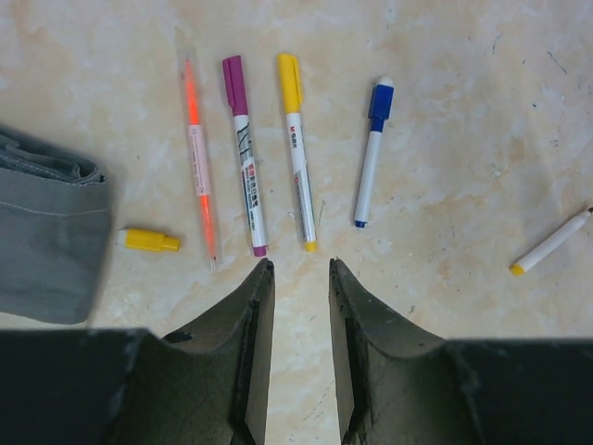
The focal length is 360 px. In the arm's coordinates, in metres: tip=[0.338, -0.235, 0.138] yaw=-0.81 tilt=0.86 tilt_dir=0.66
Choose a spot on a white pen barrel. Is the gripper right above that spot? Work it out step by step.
White pen barrel: at (369, 171)
Where the gripper would land: (286, 246)
Error right in the picture ≈ 0.061 m
Error up in the picture ≈ 0.057 m
Picture right, in the arm's axes = (cos(yaw), sin(yaw)) = (cos(-0.81), sin(-0.81)) = (0.689, -0.724)
Picture up, in the arm's axes = (-sin(yaw), cos(yaw)) = (0.724, 0.689)
Move = error right · picture right + error up · picture up = 0.061 · (0.689, -0.724) + 0.057 · (0.724, 0.689) = (0.083, -0.005) m
New position = tip + move = (0.338, -0.235) + (0.083, -0.005) = (0.421, -0.240) m
Length of the move = √(0.083² + (-0.005)²) = 0.083 m
Lined up (within 0.02 m)? 0.083 ≥ 0.02, so no
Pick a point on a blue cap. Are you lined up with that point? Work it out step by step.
Blue cap: at (380, 108)
Where the gripper would land: (286, 246)
Error right in the picture ≈ 0.067 m
Error up in the picture ≈ 0.099 m
Picture right, in the arm's axes = (cos(yaw), sin(yaw)) = (cos(-0.81), sin(-0.81)) = (0.689, -0.724)
Picture up, in the arm's axes = (-sin(yaw), cos(yaw)) = (0.724, 0.689)
Move = error right · picture right + error up · picture up = 0.067 · (0.689, -0.724) + 0.099 · (0.724, 0.689) = (0.118, 0.020) m
New position = tip + move = (0.338, -0.235) + (0.118, 0.020) = (0.456, -0.215) m
Length of the move = √(0.118² + 0.020²) = 0.120 m
Lined up (within 0.02 m)? 0.120 ≥ 0.02, so no
